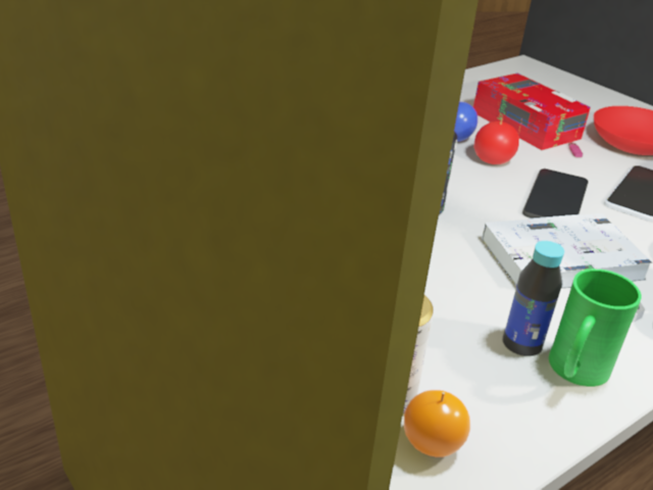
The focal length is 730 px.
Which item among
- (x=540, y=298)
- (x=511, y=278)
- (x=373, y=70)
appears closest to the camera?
(x=373, y=70)

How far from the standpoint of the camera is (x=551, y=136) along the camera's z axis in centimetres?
123.7

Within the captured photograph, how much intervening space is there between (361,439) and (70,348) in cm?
70.1

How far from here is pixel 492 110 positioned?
1315 mm

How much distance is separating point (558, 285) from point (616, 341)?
78 millimetres

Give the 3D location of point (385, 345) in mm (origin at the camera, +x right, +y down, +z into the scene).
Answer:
(30, 51, 373)

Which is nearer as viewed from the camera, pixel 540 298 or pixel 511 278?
pixel 540 298

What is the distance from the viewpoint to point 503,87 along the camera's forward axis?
1307mm

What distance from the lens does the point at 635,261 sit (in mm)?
933

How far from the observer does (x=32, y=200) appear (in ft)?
3.053

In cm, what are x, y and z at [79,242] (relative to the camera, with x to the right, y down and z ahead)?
(-27.6, -0.3, 80.2)

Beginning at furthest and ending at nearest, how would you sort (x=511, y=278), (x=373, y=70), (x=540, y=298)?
(x=511, y=278) → (x=540, y=298) → (x=373, y=70)

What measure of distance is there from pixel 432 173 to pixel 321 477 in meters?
0.248

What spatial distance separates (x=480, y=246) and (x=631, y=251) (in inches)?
7.42

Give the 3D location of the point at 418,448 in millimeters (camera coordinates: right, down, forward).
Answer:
(84, 187, 672)

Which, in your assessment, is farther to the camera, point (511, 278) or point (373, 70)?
point (511, 278)

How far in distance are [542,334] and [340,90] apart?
1.767 ft

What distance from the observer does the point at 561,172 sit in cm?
116.7

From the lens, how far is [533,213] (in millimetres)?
1054

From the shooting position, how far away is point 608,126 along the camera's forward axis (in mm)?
1315

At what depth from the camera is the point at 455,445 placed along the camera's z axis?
26.03 inches

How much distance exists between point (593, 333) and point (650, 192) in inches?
18.85
